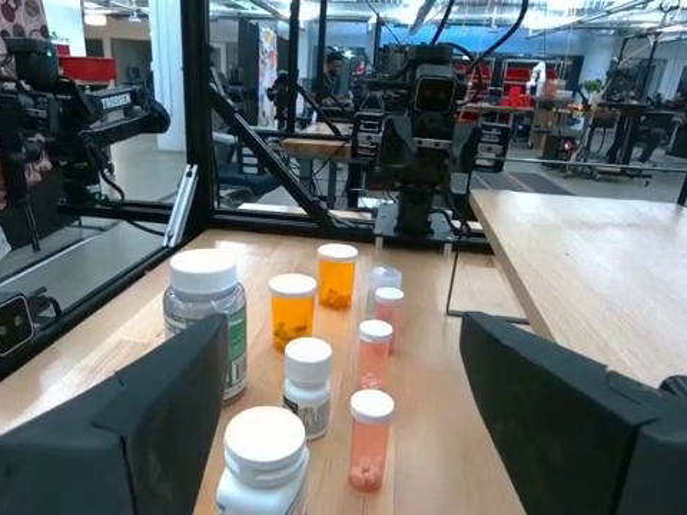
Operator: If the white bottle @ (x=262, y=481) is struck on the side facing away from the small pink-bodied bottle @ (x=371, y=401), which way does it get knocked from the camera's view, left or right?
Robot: right
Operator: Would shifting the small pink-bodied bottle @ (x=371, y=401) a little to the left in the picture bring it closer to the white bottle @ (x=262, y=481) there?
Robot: yes
